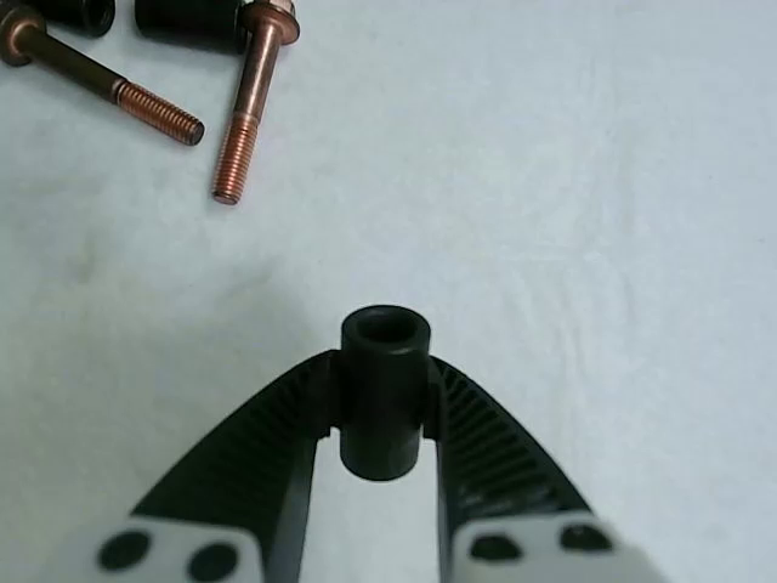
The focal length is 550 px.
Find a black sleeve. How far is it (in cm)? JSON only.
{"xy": [385, 389], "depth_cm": 12.0}
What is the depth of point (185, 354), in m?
0.171
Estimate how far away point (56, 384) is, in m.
0.165
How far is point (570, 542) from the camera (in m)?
0.076
